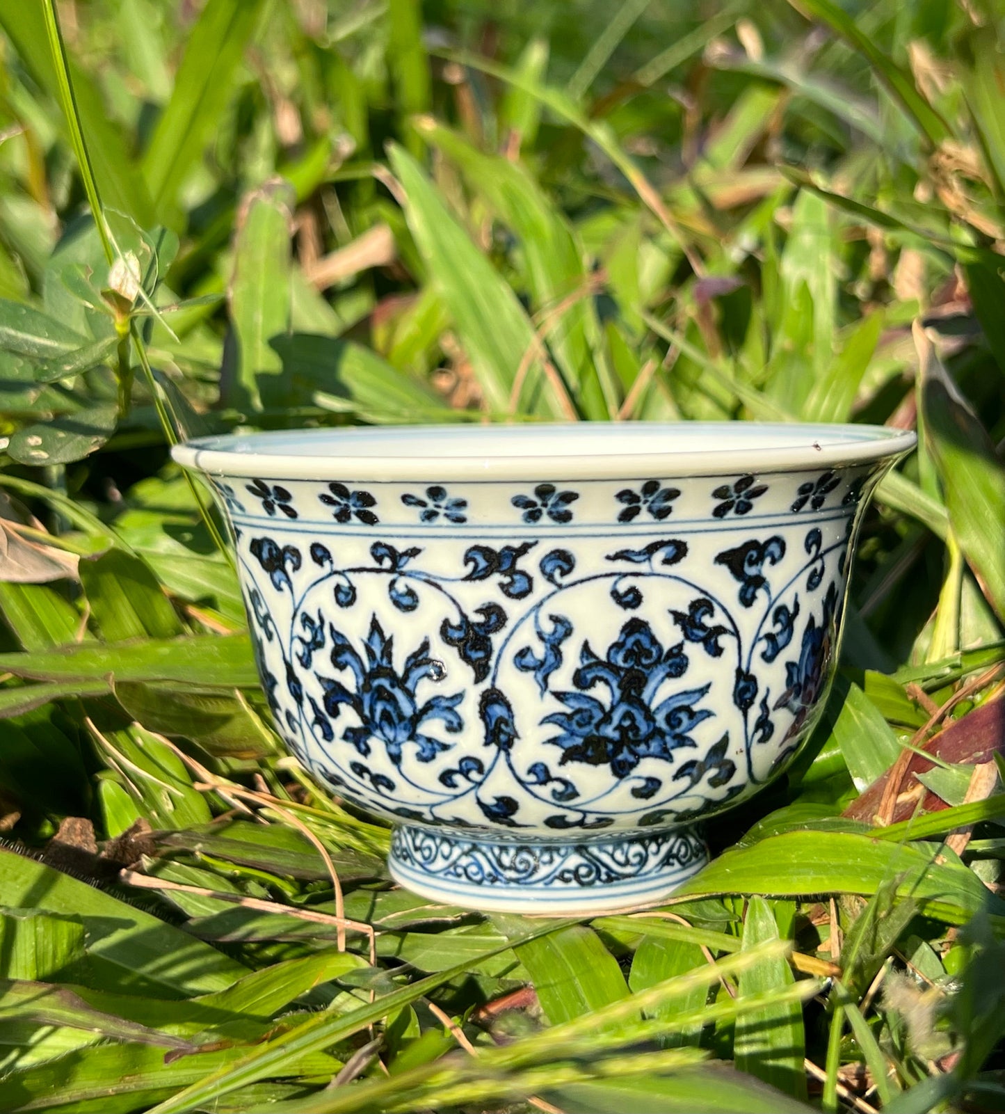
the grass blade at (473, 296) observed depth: 12.2 inches
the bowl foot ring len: 1.5 inches
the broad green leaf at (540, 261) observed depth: 12.7 inches
